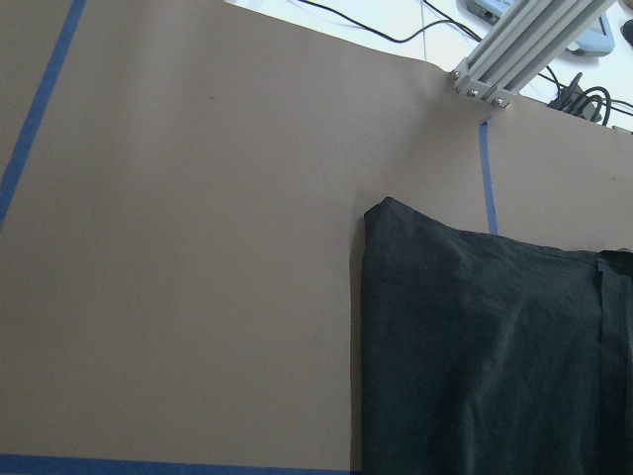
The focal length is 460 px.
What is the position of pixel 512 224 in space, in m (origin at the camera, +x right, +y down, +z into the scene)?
(0.194, -0.016, 0.455)

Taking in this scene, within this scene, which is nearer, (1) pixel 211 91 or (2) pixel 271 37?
(1) pixel 211 91

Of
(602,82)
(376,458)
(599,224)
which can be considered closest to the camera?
(376,458)

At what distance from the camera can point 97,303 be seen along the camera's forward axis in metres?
0.300

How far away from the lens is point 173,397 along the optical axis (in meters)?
0.293

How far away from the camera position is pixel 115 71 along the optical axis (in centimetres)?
36.9

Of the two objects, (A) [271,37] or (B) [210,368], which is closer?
(B) [210,368]

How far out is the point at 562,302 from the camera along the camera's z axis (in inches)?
16.97

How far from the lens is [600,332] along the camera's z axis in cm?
42.9

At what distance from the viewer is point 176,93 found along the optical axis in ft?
1.251

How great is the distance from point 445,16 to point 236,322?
63.3 centimetres

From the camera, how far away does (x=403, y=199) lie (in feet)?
1.377

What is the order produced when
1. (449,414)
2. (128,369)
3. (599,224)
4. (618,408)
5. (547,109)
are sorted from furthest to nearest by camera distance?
(547,109) → (599,224) → (618,408) → (449,414) → (128,369)

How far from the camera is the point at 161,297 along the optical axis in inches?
12.38

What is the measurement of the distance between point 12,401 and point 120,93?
23.2cm

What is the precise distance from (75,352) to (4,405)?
4.5 centimetres

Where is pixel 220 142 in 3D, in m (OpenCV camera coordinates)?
(-0.079, -0.080, 0.377)

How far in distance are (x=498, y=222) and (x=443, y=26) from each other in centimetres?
41.3

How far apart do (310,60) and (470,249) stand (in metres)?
0.235

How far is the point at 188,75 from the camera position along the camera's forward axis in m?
0.392

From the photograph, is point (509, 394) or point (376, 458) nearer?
point (376, 458)

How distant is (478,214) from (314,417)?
0.249 meters

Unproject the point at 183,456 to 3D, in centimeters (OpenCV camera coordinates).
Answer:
(-8.2, 13.3, 28.2)
